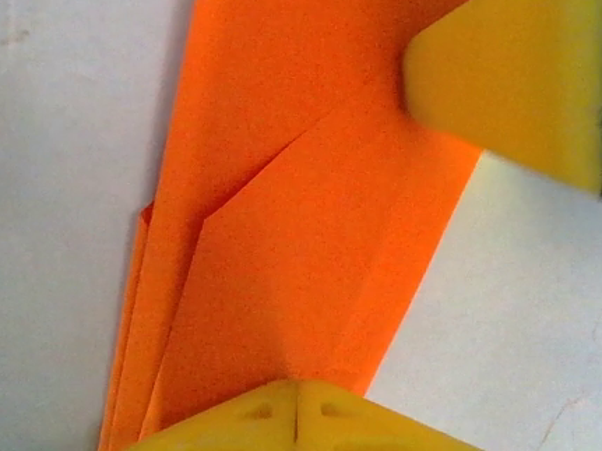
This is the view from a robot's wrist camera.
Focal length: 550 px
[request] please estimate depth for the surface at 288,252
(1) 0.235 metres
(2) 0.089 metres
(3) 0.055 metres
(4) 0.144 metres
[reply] (2) 0.089 metres
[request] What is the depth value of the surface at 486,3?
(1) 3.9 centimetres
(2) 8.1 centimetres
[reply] (2) 8.1 centimetres
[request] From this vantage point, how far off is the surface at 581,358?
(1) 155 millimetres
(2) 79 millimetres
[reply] (1) 155 millimetres
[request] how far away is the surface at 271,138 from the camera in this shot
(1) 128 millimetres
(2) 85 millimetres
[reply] (2) 85 millimetres
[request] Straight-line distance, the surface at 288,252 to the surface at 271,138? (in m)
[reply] 0.018 metres.
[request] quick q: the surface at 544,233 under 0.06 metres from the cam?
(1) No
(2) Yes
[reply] (1) No
